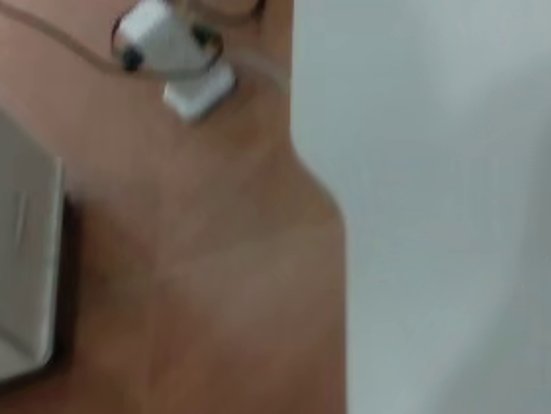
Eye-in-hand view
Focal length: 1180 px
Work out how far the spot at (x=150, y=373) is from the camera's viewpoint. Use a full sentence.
The depth of the spot at (x=150, y=373) is 4.7 ft.
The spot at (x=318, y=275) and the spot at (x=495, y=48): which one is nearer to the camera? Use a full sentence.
Between the spot at (x=495, y=48) and the spot at (x=318, y=275), the nearer to the camera turns out to be the spot at (x=495, y=48).
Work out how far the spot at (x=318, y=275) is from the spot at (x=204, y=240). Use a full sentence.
The spot at (x=204, y=240) lies at a distance from the spot at (x=318, y=275) of about 0.6 ft.
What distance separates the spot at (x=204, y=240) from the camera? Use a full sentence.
The distance from the camera to the spot at (x=204, y=240) comes out to 5.0 ft.
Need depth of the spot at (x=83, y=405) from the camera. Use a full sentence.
The distance from the camera to the spot at (x=83, y=405) is 4.8 ft.
